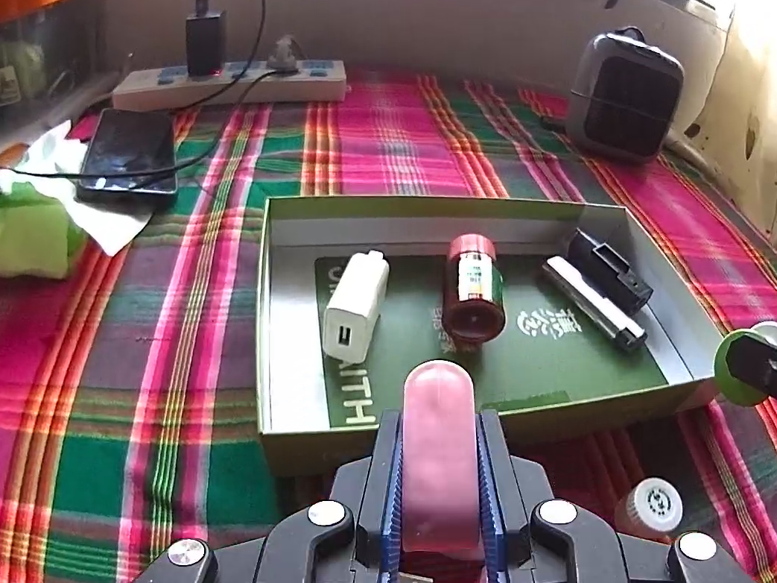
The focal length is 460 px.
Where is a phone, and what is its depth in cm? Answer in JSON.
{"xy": [131, 143], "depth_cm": 28.7}
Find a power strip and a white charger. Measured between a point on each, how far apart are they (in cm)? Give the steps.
Power strip: at (152, 89), depth ≈ 36.0 cm
White charger: at (351, 314), depth ≈ 18.9 cm
Gap in the image plane ≈ 33.2 cm
Depth gap = 36.0 - 18.9 = 17.1 cm
Total distance = √(gap in the image plane² + depth gap²) = √(33.2² + 17.1²) = 37.3 cm
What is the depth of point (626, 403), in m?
0.188
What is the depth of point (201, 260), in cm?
24.1
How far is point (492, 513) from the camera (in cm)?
7.9
